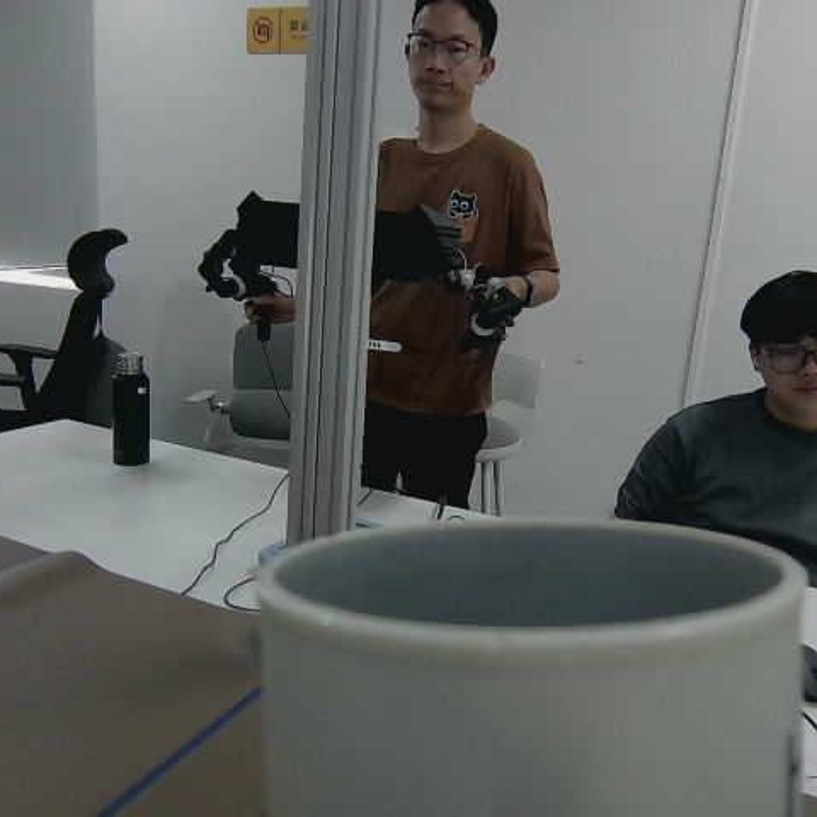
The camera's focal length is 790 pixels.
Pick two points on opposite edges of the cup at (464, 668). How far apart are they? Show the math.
Physical size: about 8.3 cm
Opposite edges: (262, 668), (799, 668)
Apparent size = 799 - 262 = 537 px
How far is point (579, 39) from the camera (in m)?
2.419
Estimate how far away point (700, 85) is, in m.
2.310
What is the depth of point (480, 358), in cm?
184.9
